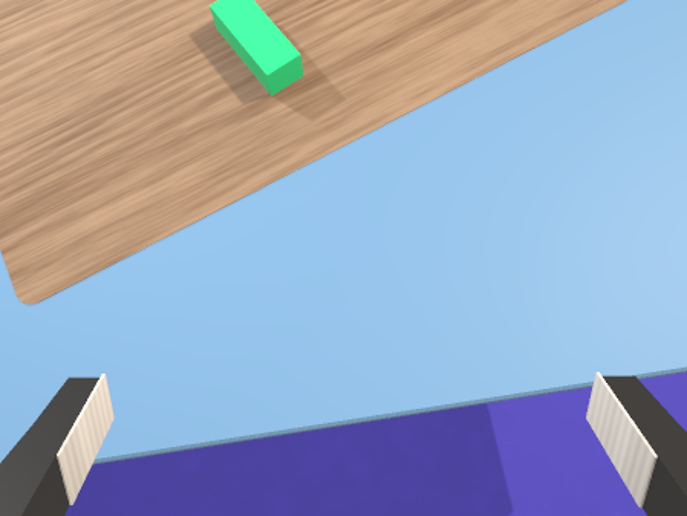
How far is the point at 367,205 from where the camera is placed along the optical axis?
38.3cm

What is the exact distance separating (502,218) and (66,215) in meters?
0.29

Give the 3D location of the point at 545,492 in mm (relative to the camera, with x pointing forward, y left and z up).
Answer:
(1100, -368, -427)

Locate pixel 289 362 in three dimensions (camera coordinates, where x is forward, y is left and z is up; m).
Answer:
(0.352, 0.033, -0.063)

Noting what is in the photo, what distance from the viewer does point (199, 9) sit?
0.43 metres

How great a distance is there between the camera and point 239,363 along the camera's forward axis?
35.2 cm

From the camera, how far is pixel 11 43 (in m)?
0.43

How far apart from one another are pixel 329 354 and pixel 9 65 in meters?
0.33

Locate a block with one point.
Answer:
(257, 40)

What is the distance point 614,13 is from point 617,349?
246 mm

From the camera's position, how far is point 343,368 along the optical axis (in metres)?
0.35

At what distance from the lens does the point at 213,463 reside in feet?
3.67

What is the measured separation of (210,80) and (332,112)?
0.311 ft

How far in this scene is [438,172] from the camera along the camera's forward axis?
0.39 metres

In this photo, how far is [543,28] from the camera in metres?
0.42
